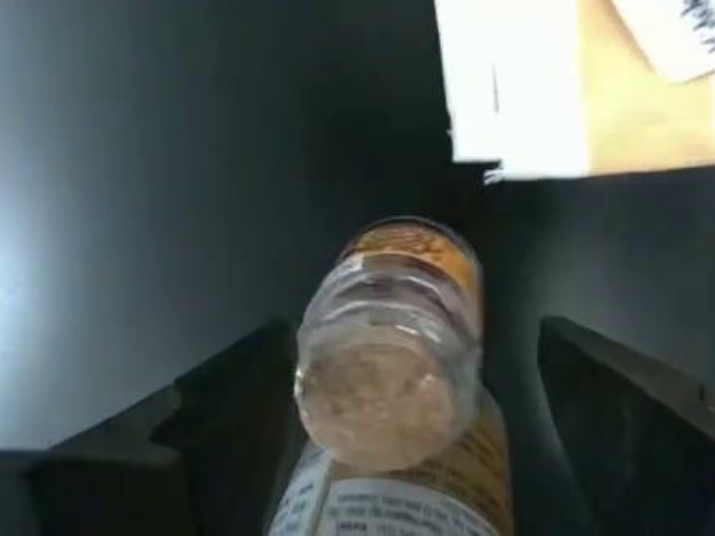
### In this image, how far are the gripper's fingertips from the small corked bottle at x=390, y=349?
9mm

